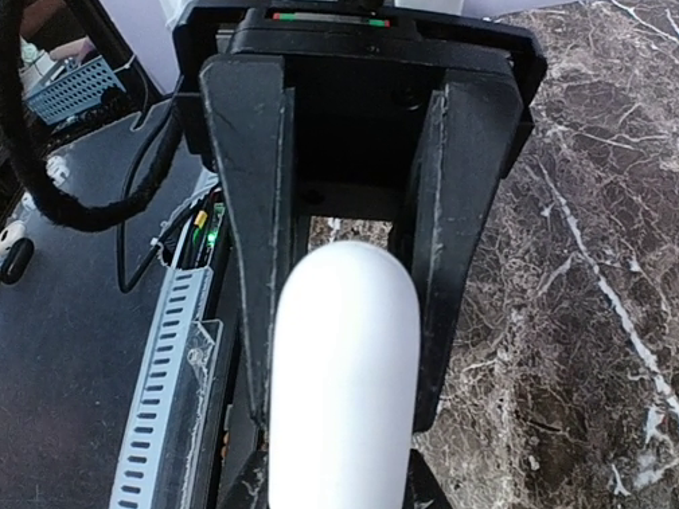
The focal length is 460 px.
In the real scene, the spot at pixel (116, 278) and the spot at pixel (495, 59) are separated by 39.3 centimeters, point to point.
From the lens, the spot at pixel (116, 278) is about 39.7 centimeters away.
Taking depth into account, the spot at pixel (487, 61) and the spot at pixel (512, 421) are 18.6 centimeters apart.
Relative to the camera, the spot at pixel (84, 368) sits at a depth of 34.0 centimeters.
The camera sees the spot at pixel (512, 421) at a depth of 21.7 centimeters.
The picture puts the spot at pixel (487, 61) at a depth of 9.8 centimeters.
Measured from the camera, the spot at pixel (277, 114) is 9.2 centimeters away.
